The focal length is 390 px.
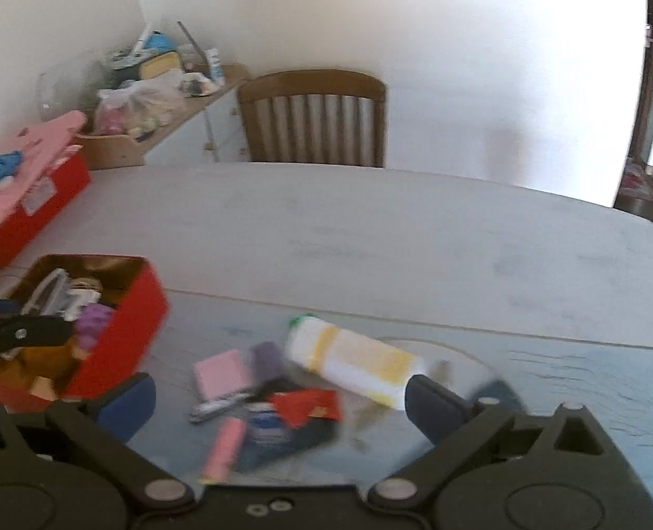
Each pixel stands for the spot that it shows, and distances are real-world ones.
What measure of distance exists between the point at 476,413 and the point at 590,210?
0.57 m

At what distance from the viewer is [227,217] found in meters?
0.53

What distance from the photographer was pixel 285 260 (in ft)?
1.48

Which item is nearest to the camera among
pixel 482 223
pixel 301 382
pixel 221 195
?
pixel 301 382

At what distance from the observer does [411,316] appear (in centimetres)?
37.5

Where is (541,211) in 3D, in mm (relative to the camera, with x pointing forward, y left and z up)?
(498, -310, 79)

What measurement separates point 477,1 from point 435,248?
90.1 cm

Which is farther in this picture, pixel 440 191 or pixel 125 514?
pixel 440 191

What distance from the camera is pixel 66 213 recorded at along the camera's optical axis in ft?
1.98

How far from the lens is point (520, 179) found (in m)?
1.19

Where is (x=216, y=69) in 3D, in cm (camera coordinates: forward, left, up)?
(101.2, 30.6, 58.1)

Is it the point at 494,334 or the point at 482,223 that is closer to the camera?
the point at 494,334

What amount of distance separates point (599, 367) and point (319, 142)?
1.07m

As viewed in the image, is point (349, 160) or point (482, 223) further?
point (349, 160)

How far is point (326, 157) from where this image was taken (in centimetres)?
123.7

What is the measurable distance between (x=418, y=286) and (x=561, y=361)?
0.17m

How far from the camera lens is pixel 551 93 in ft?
3.22

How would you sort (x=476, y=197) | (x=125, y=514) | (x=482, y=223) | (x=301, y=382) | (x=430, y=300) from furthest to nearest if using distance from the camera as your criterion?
(x=476, y=197)
(x=482, y=223)
(x=430, y=300)
(x=301, y=382)
(x=125, y=514)

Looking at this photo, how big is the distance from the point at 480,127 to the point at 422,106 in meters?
0.20

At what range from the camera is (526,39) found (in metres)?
0.90

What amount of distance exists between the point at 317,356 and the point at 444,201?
322mm

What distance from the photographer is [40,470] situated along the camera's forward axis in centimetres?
4.7

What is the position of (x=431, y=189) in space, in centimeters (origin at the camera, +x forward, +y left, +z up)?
(54.7, -15.3, 10.9)
